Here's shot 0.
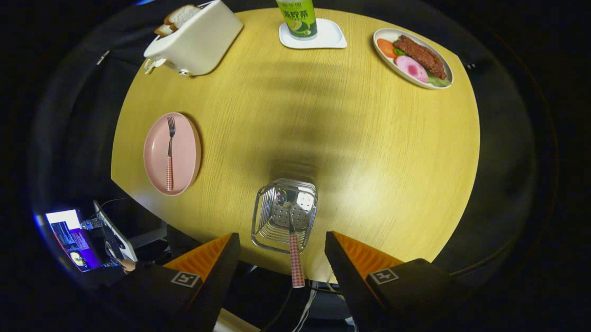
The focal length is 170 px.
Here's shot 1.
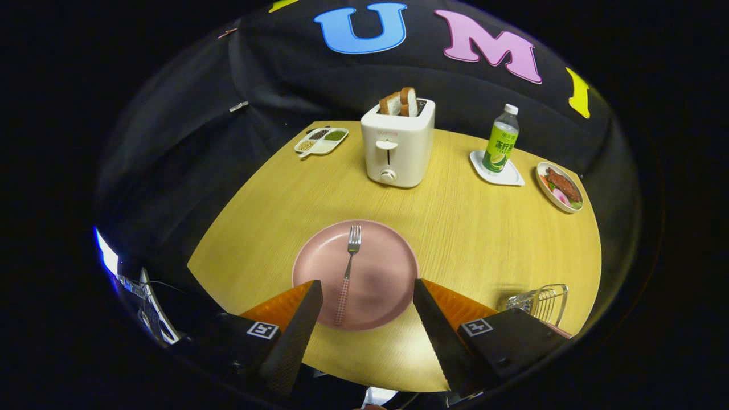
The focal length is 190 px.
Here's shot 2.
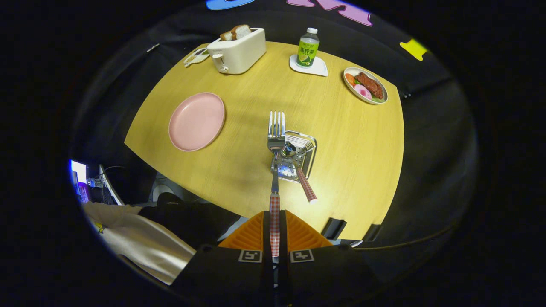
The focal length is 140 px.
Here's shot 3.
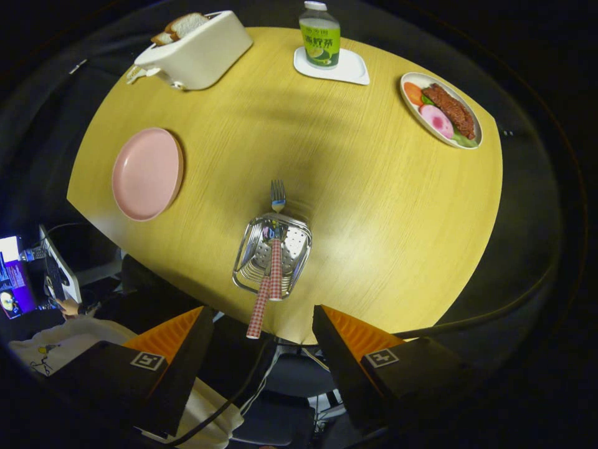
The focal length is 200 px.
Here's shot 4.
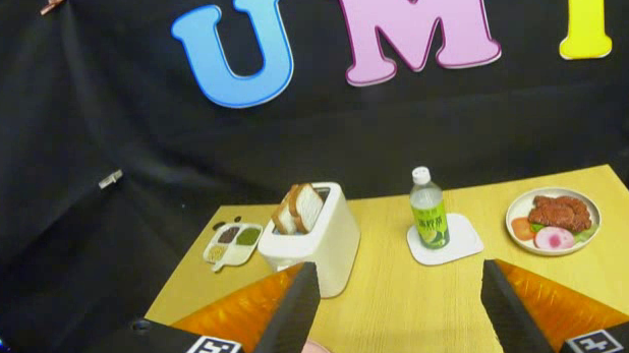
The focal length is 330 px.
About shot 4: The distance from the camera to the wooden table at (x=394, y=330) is 514 mm.
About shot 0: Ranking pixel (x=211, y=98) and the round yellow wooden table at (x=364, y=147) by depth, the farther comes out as pixel (x=211, y=98).
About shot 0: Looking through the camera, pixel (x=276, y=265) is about 313 mm away.
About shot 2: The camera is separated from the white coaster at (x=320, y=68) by 393 mm.
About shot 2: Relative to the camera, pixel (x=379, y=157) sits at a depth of 356 mm.
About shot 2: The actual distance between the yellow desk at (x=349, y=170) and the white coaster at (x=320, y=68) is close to 426 mm.
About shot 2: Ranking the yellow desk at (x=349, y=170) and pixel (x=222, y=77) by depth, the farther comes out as pixel (x=222, y=77).
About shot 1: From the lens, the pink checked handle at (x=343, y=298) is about 256 mm away.
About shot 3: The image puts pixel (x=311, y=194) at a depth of 311 mm.
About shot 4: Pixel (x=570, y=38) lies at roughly 540 mm from the camera.
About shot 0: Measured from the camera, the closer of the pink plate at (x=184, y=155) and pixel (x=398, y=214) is pixel (x=398, y=214).
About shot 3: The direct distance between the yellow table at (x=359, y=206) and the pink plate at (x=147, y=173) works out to 401 mm.
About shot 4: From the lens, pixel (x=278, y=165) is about 978 mm away.
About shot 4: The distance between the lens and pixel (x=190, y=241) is 1227 mm.
